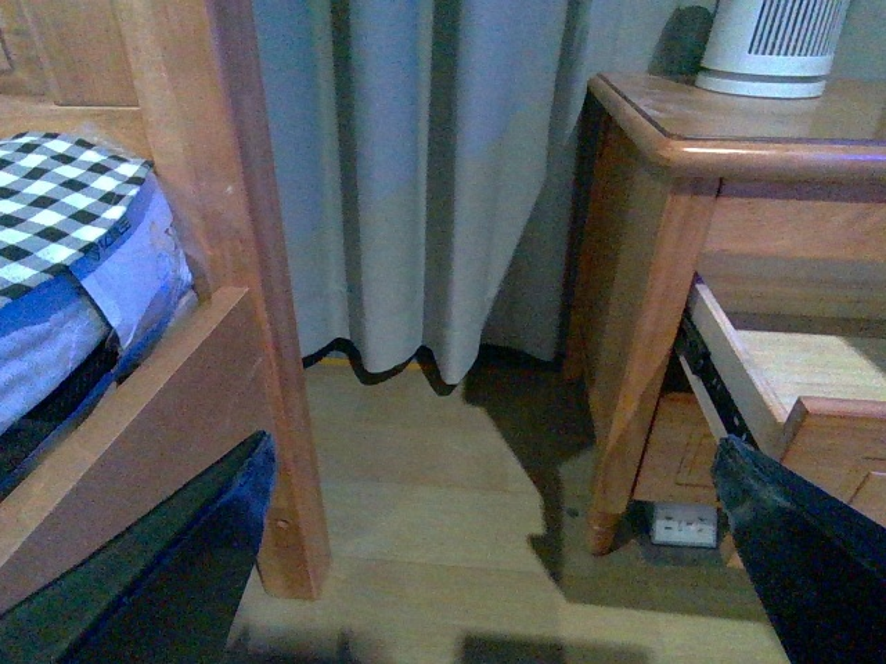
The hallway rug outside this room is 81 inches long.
**tool tip to the nightstand at (651, 277), distance please**
40.3 cm

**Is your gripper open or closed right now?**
It is open.

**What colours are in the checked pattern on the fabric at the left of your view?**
The checked pattern is black and white.

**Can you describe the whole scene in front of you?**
I'm looking at part of a bedroom, with a wooden bed frame and bedding on the left and a wooden nightstand with a drawer pulled out on the right. A white appliance with a slatted side stands on the nightstand. Between the bed and the nightstand, a long curtain hangs above a pale floor.

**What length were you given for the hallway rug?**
81 inches

